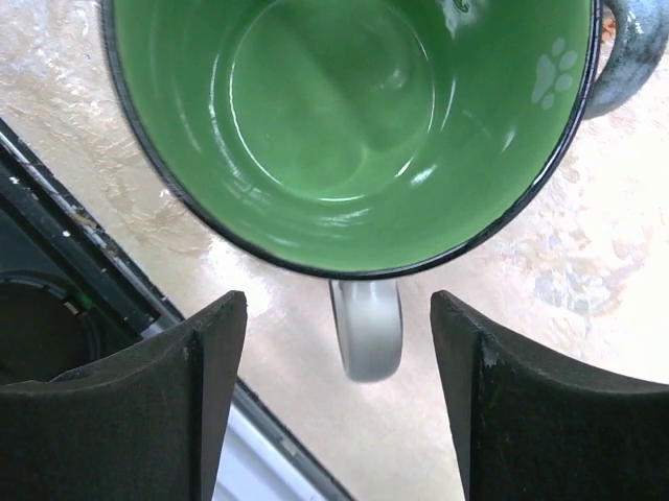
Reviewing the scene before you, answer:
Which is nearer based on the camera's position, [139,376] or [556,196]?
[139,376]

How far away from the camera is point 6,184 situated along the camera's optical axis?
0.193 metres

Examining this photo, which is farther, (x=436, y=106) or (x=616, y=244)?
(x=616, y=244)

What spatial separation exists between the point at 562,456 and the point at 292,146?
0.530 feet

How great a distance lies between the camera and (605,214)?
0.737 feet

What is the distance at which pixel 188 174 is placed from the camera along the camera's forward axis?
3.67 inches

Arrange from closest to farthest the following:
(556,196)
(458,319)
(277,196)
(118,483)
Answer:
(118,483) → (458,319) → (277,196) → (556,196)

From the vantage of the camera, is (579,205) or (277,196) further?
(579,205)

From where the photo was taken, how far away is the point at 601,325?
24.1 centimetres

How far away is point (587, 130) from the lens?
21.3 cm

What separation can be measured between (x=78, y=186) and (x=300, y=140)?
111 mm

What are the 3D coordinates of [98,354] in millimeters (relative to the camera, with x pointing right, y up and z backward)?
(-121, -49, -203)

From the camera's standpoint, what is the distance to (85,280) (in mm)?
205

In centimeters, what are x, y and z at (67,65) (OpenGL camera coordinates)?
(-12.6, 8.7, -18.6)

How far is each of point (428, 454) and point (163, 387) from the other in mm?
215

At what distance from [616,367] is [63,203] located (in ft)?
1.061

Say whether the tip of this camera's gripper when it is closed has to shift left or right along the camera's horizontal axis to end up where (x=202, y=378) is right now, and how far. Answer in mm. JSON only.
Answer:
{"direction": "left", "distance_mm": 34}

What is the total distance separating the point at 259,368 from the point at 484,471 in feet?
0.508

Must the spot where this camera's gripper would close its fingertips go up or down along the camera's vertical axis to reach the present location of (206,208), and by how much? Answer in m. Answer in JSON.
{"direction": "up", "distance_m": 0.026}

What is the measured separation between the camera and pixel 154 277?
212mm

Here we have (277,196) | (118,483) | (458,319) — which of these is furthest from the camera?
(277,196)

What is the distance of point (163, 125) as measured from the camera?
0.308 feet

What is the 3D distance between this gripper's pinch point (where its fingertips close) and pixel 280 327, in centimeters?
8.4

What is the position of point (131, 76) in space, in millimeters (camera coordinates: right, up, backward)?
(-43, 37, -83)

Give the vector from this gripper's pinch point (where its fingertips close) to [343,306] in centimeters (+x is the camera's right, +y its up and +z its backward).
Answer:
(0.2, 0.1, 3.2)

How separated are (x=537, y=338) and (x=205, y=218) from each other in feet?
0.713

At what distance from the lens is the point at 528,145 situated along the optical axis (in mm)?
96
